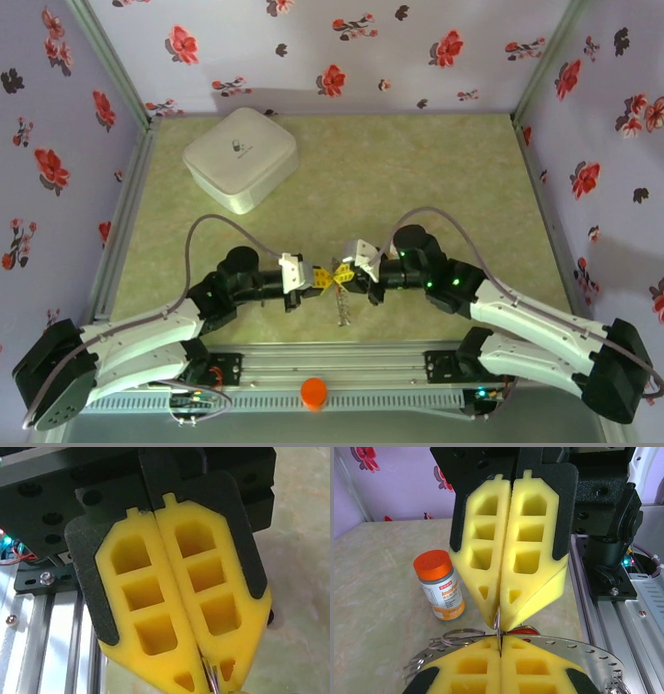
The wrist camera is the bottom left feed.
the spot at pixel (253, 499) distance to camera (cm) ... 15
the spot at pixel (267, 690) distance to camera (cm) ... 28
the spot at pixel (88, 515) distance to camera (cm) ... 11
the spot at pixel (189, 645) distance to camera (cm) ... 10
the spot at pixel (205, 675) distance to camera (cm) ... 10
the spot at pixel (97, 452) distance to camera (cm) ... 12
